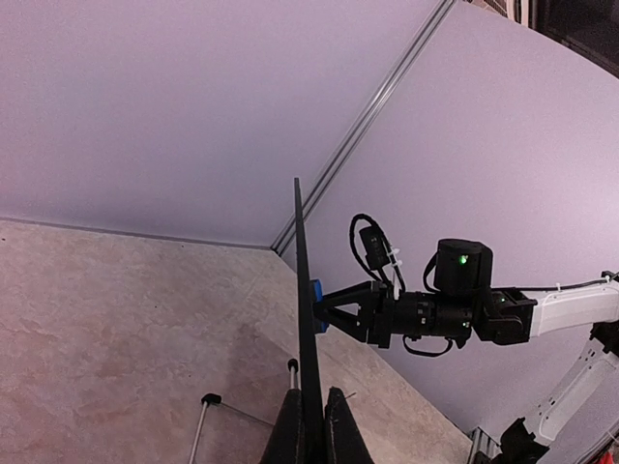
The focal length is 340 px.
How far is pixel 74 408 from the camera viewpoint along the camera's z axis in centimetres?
24.3

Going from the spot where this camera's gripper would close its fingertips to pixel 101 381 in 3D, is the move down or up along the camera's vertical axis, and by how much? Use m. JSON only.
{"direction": "down", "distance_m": 0.107}

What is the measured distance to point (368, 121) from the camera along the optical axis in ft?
2.920

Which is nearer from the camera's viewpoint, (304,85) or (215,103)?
(215,103)

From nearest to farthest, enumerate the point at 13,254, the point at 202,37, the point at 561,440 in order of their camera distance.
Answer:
the point at 13,254
the point at 202,37
the point at 561,440

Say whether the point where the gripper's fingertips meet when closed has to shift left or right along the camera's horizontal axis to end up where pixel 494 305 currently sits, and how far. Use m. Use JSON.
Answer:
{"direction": "right", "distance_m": 0.227}

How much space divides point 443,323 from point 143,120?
1.753 feet

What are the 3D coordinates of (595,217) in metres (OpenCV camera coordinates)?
(0.635, -0.032, 0.576)

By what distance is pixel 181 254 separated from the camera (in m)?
0.615

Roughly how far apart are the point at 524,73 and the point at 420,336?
716 millimetres

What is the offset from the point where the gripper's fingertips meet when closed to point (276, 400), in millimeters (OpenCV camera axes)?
(-49, 183, 341)

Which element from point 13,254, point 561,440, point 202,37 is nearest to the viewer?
point 13,254

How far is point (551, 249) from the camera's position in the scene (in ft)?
2.068

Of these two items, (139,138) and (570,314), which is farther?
(139,138)

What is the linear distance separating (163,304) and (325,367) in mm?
299

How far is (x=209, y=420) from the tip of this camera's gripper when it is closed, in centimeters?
31.9

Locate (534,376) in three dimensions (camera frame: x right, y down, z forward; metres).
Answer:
(0.511, 0.328, 0.615)

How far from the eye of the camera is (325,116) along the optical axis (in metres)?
0.796

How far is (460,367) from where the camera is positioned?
712 mm

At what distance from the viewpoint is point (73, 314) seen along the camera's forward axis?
0.336 metres

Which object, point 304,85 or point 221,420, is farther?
point 304,85

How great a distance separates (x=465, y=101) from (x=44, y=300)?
0.934 m

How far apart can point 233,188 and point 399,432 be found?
597 mm

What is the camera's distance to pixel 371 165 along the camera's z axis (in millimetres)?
883

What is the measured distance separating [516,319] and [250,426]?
35.3 cm

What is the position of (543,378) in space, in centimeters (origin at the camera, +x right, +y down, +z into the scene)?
(53.0, 33.2, 60.3)

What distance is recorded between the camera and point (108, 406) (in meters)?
0.272
